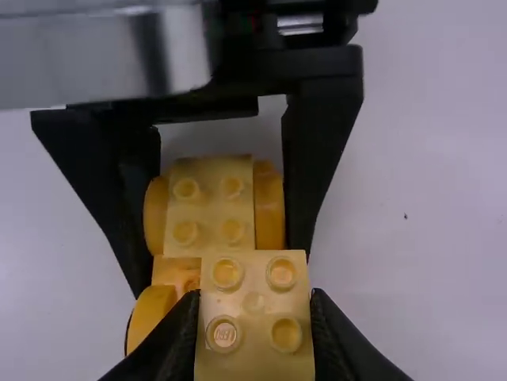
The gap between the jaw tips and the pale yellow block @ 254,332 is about 0.9 cm.
